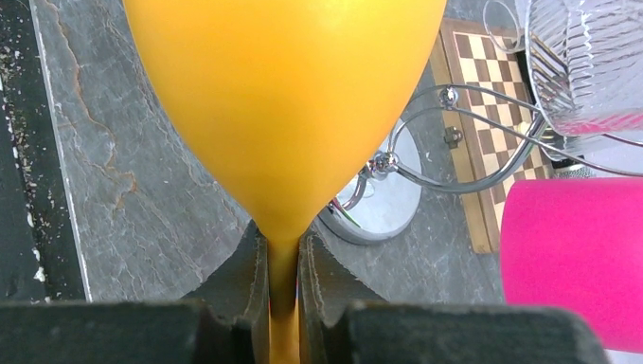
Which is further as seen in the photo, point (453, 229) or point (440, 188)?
point (453, 229)

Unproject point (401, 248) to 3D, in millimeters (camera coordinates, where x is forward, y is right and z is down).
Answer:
(429, 81, 69)

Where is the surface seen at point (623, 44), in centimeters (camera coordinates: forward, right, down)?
(13.0, 9.1, -4.2)

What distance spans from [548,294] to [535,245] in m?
0.021

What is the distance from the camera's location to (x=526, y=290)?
191 mm

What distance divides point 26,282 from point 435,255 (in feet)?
1.251

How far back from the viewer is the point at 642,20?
0.414 ft

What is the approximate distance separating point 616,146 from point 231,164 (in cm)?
72.4

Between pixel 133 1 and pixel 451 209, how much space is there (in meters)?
0.459

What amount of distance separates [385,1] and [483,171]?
466 mm

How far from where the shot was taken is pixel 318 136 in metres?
0.088

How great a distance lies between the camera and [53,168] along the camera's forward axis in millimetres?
243

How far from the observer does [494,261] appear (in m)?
0.536

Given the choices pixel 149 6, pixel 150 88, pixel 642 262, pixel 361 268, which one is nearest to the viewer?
pixel 149 6

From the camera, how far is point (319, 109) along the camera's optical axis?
8.4cm

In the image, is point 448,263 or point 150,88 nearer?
point 150,88

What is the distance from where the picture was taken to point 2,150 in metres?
0.226

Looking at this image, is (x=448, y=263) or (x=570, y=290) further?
(x=448, y=263)

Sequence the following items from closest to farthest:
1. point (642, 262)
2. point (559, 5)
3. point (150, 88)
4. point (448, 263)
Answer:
point (559, 5)
point (642, 262)
point (150, 88)
point (448, 263)

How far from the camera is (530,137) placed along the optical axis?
28.3cm

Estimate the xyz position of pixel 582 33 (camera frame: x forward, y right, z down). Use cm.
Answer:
(13.7, 8.3, -4.8)

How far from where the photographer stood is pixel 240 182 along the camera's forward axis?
100 millimetres
